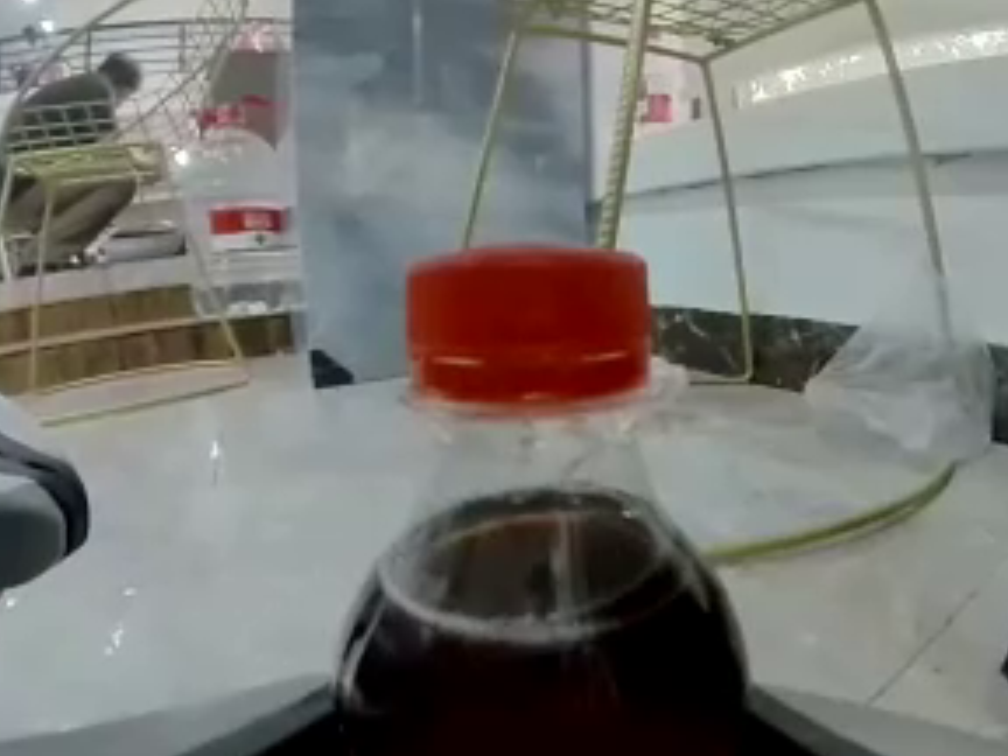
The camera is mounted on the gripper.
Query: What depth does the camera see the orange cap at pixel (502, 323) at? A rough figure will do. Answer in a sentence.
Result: The camera depth at the orange cap at pixel (502, 323) is 5 centimetres.
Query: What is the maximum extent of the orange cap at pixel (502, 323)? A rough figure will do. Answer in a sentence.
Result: Based on the photo, the length of the orange cap at pixel (502, 323) is estimated at 3 centimetres.
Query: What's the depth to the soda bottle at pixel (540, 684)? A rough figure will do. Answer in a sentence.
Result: Relative to the camera, the soda bottle at pixel (540, 684) sits at a depth of 5 centimetres.
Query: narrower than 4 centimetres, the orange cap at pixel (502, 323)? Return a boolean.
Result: True
